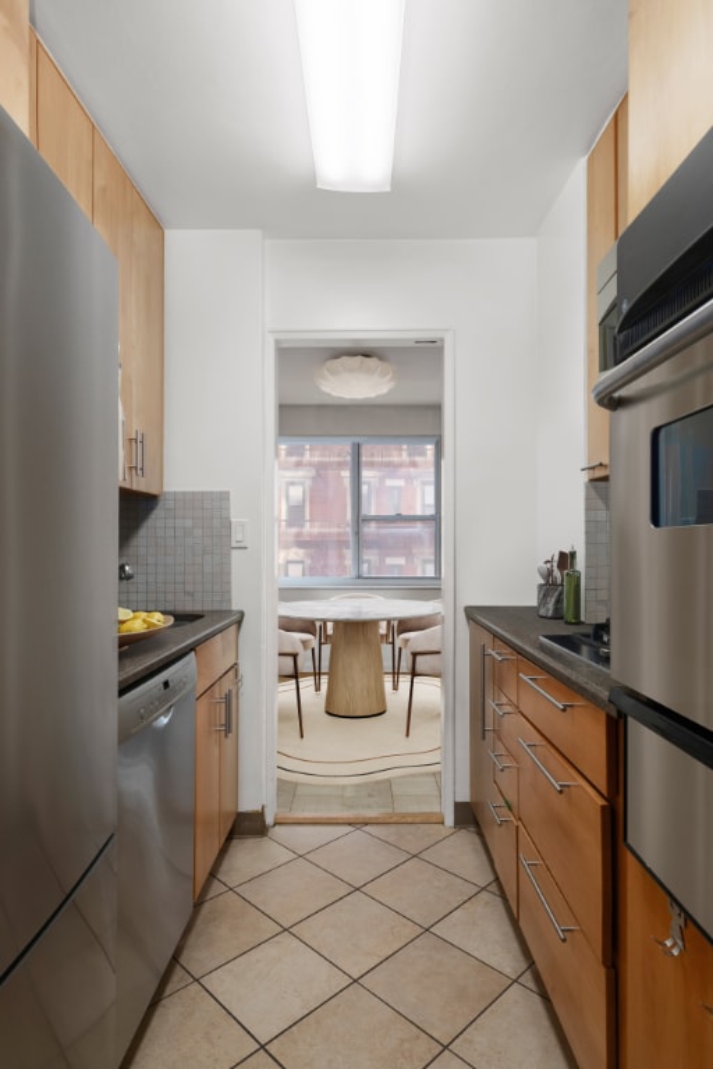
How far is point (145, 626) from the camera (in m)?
1.82
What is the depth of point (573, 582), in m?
2.23
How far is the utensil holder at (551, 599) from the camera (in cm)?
235.4
